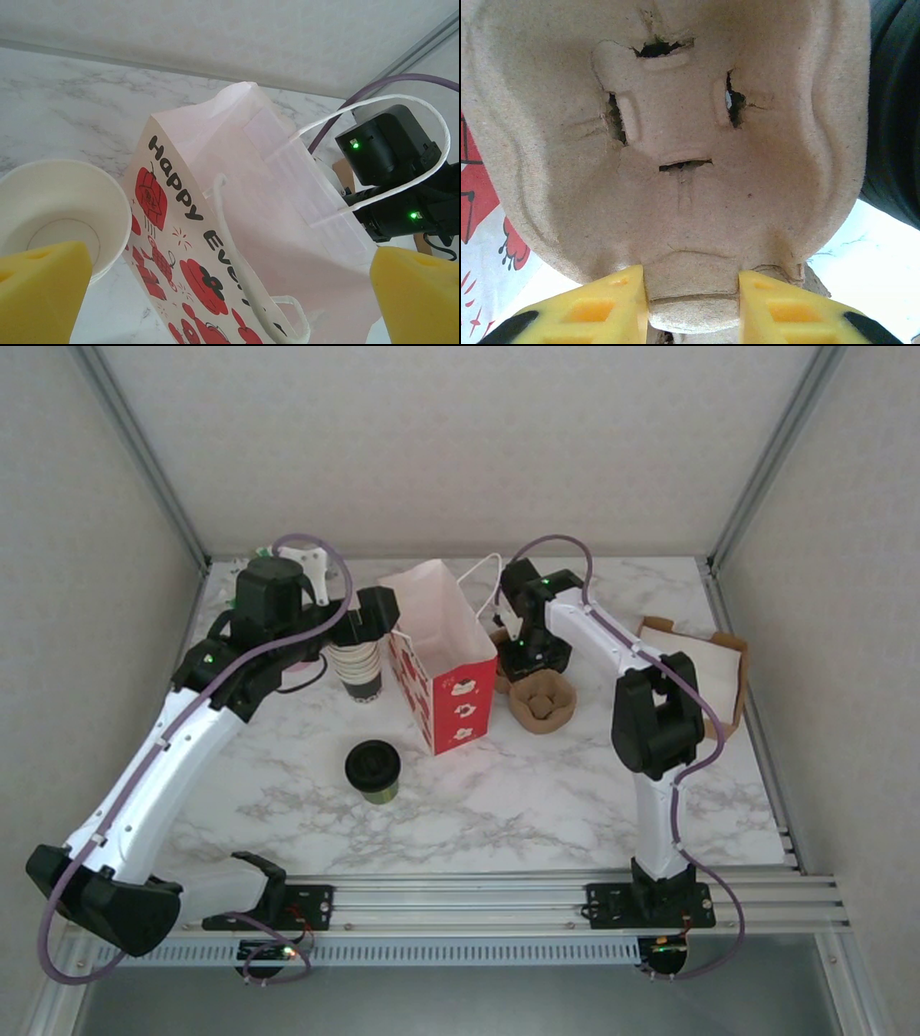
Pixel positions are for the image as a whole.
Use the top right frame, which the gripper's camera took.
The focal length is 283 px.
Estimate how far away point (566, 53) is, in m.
0.08
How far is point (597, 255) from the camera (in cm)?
9.2
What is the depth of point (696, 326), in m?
0.09
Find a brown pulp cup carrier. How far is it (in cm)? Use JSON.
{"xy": [676, 143], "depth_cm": 11.1}
